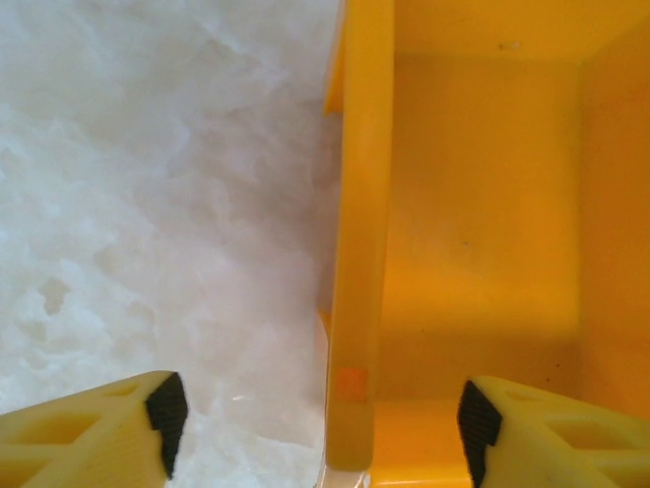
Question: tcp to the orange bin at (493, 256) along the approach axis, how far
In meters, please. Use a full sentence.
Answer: For the fingertips to be even with the orange bin, the arm must advance 0.077m.

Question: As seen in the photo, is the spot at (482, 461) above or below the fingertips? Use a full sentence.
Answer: In the photo, the spot at (482, 461) is below the fingertips.

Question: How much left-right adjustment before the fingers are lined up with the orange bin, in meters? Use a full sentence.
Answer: The lateral shift required before the jaws line up with the orange bin is 0.071m to the right.

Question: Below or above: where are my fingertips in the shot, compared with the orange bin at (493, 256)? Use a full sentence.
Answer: The fingertips appear below the orange bin at (493, 256) in the shot.

